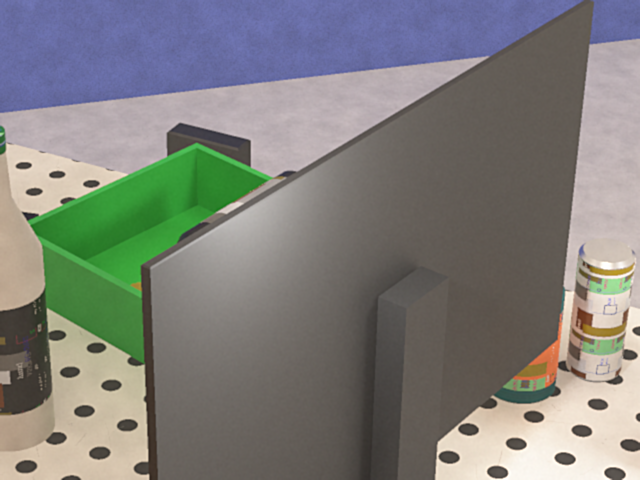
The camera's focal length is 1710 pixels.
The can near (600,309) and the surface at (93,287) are 0.49 meters apart.
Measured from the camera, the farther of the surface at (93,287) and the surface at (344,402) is the surface at (93,287).
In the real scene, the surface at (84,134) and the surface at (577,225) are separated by 1.20 meters, point to point.
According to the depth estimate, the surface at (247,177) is 1.84 meters from the camera.
